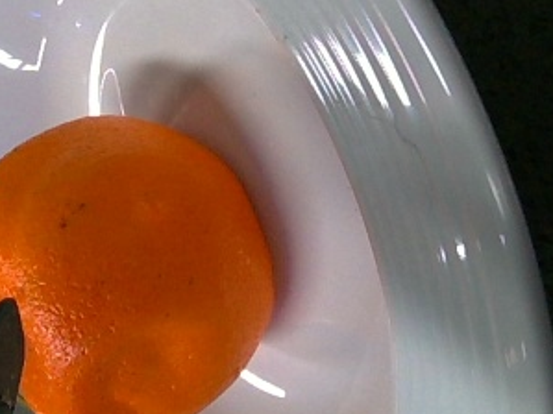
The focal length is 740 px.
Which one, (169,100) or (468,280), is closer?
(468,280)

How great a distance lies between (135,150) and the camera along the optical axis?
0.154m

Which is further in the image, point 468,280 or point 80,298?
point 80,298

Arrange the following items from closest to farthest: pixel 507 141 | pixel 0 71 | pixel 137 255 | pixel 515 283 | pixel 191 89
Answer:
pixel 515 283 → pixel 507 141 → pixel 137 255 → pixel 191 89 → pixel 0 71

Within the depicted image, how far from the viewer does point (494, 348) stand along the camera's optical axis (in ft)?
0.313

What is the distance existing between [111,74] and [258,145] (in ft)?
0.175

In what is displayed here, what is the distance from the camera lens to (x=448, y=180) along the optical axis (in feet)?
0.294

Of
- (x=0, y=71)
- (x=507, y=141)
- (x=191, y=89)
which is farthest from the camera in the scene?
(x=0, y=71)

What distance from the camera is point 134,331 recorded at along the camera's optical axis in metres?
0.144

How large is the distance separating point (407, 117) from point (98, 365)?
85 mm

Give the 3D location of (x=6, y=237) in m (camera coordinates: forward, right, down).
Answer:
(0.147, -0.054, 0.006)

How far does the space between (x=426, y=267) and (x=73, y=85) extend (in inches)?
5.26

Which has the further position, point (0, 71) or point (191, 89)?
point (0, 71)

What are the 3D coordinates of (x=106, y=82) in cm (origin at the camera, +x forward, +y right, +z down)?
(19.5, -4.6, -3.4)

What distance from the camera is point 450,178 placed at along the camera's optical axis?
89mm

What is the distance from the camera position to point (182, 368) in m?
0.154

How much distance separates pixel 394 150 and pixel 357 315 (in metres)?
0.072

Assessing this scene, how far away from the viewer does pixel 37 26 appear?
7.58 inches

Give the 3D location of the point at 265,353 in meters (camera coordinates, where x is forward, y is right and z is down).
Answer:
(0.193, -0.003, 0.038)

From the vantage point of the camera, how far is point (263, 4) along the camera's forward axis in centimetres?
10.3

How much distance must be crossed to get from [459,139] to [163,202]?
77 mm

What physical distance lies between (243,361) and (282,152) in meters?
0.048

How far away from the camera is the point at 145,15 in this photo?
0.170m
